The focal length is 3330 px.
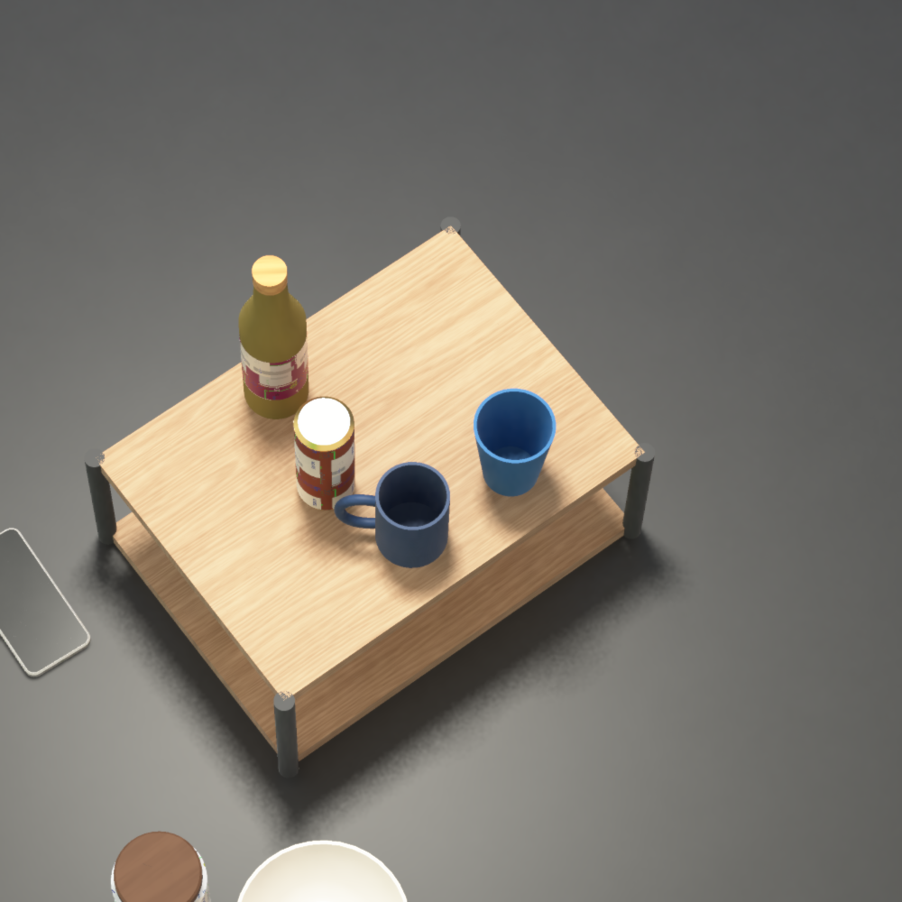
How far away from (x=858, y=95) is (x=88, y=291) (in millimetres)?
813

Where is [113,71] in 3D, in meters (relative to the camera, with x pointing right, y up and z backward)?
(-0.346, 0.389, -3.410)

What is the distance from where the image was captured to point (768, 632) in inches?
124.47

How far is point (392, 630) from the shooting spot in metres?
2.98

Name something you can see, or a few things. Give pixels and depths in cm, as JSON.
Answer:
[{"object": "phone", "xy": [34, 610], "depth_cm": 314.6}, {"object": "cup", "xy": [513, 439], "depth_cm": 303.0}]

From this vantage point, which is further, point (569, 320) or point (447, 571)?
point (569, 320)

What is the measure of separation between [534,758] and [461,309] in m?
0.42

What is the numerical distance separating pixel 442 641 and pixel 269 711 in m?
0.18

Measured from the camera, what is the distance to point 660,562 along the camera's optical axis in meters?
3.19

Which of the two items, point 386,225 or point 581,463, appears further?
point 386,225

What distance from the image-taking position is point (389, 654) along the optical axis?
3.13 m

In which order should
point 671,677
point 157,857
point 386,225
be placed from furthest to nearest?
point 386,225 > point 671,677 > point 157,857

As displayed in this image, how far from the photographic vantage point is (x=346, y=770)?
3.09 metres

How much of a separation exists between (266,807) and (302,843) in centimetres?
7.2

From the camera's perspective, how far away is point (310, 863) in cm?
303.1

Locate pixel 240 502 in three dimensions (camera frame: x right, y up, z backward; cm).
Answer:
(-19.1, -4.7, -301.4)

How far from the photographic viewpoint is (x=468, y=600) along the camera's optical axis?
10.338 ft

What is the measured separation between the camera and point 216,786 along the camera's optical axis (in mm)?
3084
